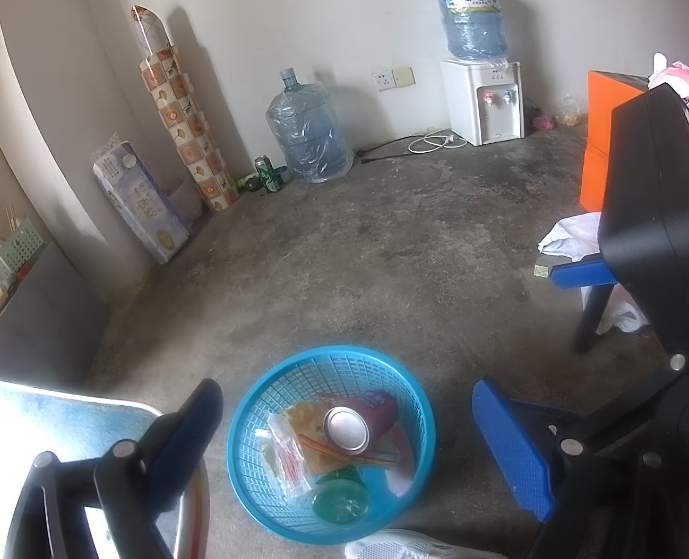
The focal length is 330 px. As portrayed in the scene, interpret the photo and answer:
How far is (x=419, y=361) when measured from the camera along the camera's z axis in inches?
22.93

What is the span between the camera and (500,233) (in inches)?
30.17

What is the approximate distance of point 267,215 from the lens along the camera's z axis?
1.162 meters

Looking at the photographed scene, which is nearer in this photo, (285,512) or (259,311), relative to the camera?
(285,512)

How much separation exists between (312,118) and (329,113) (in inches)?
2.99

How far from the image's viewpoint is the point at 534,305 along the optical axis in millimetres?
589

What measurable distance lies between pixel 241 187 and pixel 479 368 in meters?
1.242

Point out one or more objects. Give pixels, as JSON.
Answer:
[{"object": "blue mesh basket", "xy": [251, 423]}]

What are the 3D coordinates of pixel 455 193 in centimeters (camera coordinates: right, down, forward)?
(34.1, -26.8, 94.8)

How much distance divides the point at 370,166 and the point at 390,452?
1.080m

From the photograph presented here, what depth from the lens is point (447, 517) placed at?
36.7 cm

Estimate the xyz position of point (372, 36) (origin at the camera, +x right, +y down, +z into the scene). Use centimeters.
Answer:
(11.0, -100.2, 106.3)

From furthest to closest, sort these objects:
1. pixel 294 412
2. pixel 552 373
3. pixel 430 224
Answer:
pixel 430 224, pixel 552 373, pixel 294 412

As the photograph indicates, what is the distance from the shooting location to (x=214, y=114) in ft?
3.986

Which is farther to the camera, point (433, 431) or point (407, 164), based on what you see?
point (407, 164)

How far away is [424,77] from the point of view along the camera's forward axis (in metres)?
1.180

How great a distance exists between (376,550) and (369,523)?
17.7cm

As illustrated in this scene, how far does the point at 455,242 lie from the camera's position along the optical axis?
78.8 centimetres
